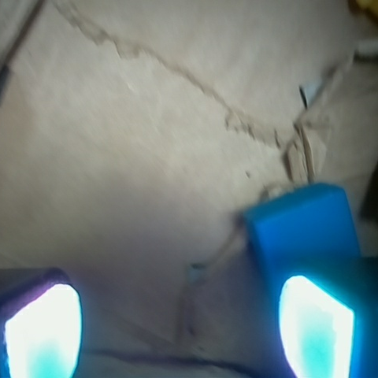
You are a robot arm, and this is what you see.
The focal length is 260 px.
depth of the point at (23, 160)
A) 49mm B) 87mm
B)
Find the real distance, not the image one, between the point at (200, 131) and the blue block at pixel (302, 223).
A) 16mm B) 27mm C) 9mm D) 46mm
D)
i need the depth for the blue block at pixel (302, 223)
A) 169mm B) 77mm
B)
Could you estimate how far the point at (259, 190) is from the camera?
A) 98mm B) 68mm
A)
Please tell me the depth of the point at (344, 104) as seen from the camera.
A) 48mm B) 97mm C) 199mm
B)
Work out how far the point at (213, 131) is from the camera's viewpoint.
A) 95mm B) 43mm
A)
